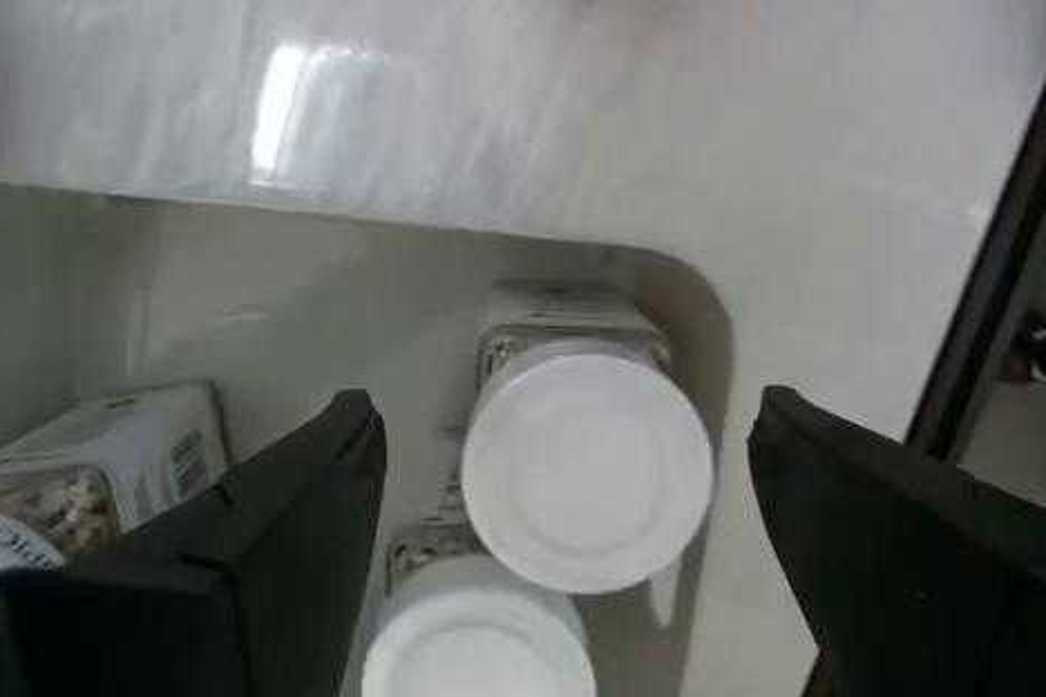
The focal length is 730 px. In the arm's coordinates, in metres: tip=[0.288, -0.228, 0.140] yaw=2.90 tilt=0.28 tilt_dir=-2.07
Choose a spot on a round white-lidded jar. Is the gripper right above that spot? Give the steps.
Round white-lidded jar: pixel (588, 470)
Spot straight below the gripper: (547, 400)
Offset right in the image ~ 0.008 m
Offset up in the image ~ -0.012 m
Image right, in the arm's axes = (cos(yaw), sin(yaw)) = (cos(2.90), sin(2.90)) = (-0.971, 0.239)
Image up, in the arm's axes = (-sin(yaw), cos(yaw)) = (-0.239, -0.971)
Move = offset right * image right + offset up * image up = 0.008 * (-0.971, 0.239) + (-0.012) * (-0.239, -0.971) = (-0.005, 0.014) m
Goal = tip + move = (0.288, -0.228) + (-0.005, 0.014) = (0.283, -0.214) m
Distance to move = sqrt((-0.005)**2 + 0.014**2) = 0.015 m
Lined up (within 0.02 m)? 0.015 < 0.02, so yes
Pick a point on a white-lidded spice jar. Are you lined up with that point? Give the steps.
White-lidded spice jar: pixel (126, 454)
Spot straight below the gripper: (547, 400)
Offset right in the image ~ -0.099 m
Offset up in the image ~ -0.024 m
Image right, in the arm's axes = (cos(yaw), sin(yaw)) = (cos(2.90), sin(2.90)) = (-0.971, 0.239)
Image up, in the arm's axes = (-sin(yaw), cos(yaw)) = (-0.239, -0.971)
Move = offset right * image right + offset up * image up = -0.099 * (-0.971, 0.239) + (-0.024) * (-0.239, -0.971) = (0.102, 0.000) m
Goal = tip + move = (0.288, -0.228) + (0.102, 0.000) = (0.390, -0.228) m
Distance to move = sqrt(0.102**2 + 0.000**2) = 0.102 m
Lined up (within 0.02 m)? 0.102 >= 0.02, so no
